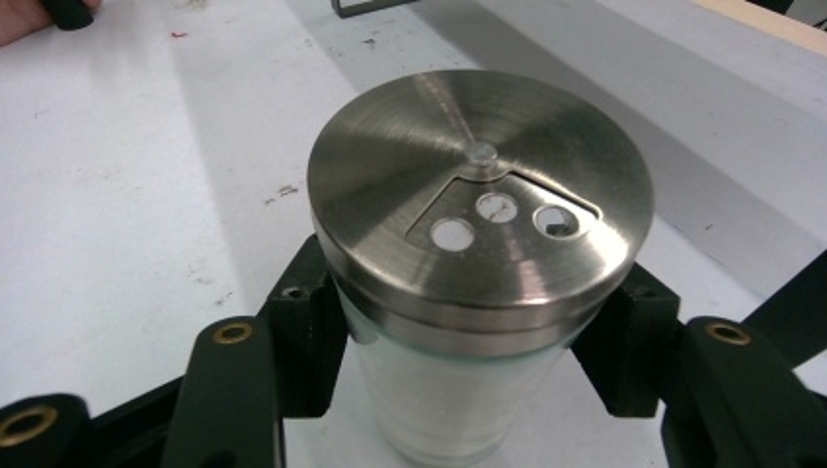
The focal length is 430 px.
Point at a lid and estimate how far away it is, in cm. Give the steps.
Location: (480, 186)
Edges: (315, 213), (652, 213)
Span in the image = 652 - 315 = 337 px
Physical span: about 3.7 cm
Depth = focal length * physical span / span in the image = 430 * 3.7 / 337 = 4.7 cm
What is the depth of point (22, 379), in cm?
14.3
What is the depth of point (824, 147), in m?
0.216
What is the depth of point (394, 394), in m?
0.070
